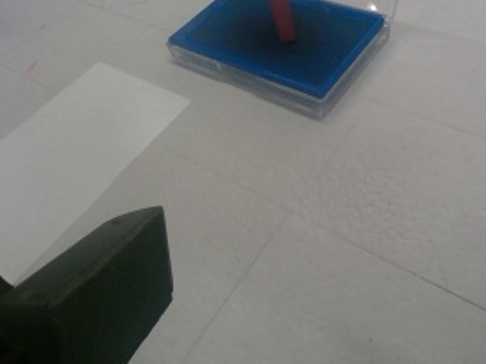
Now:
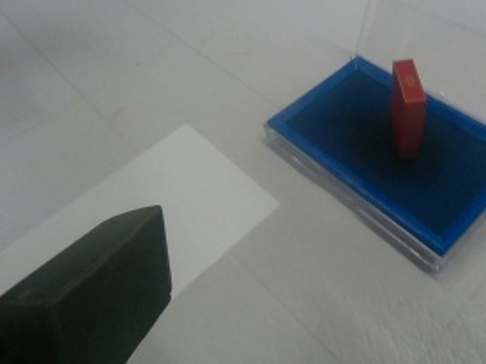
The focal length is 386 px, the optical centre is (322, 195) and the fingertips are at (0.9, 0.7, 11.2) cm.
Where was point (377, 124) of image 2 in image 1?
[261, 23]
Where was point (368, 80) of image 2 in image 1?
out of view
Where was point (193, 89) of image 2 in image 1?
[100, 35]
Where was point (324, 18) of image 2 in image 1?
out of view
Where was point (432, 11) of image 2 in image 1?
out of view
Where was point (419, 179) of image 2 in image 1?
[299, 52]
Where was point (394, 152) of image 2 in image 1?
[277, 39]
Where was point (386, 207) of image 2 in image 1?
[275, 76]
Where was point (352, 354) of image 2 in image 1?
[263, 184]
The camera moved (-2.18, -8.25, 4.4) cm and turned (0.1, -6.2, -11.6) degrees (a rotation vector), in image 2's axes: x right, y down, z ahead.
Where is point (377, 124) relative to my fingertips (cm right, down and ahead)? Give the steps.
Same point in image 1: (261, 23)
Lens distortion: small
Without the rotation = (261, 23) rotated by (-0.1, 6.2, 11.6) degrees = (338, 20)
Parallax in y = 20 - 124 = -104 px
Pixels from centre = 20 - 195 = -175 px
Depth = (focal length · move down - pixels from centre · move ahead) / parallax = (386 · (-8.25) - (-175) · 4.4) / (-104) = (-3184.5 - (-770)) / (-104) = -2414.5 / (-104) = 23.2 cm
Right of the camera = (x - centre x) · depth / focal length = (377 - 322) · 23.2 / 386 = 3.3 cm
Down from the camera = (y - centre y) · depth / focal length = (124 - 195) · 23.2 / 386 = -4.3 cm
Offset = (right, down, depth) - fingertips = (3.3, -4.3, 23.2) - (0.9, 0.7, 11.2) = (2.4, -5.0, 12.0) cm
Between the fingers? no
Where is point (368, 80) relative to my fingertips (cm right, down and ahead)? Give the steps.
Same point in image 1: out of view, so can't triangulate
Depth by eye ≈ 25.4 cm
Right of the camera = (x - centre x) · depth / focal length = (368 - 322) · 25.4 / 386 = 3.0 cm
Down from the camera = (y - centre y) · depth / focal length = (80 - 195) · 25.4 / 386 = -7.6 cm
Offset = (right, down, depth) - fingertips = (3.0, -7.6, 25.4) - (0.9, 0.7, 11.2) = (2.1, -8.3, 14.2) cm
Between the fingers? no
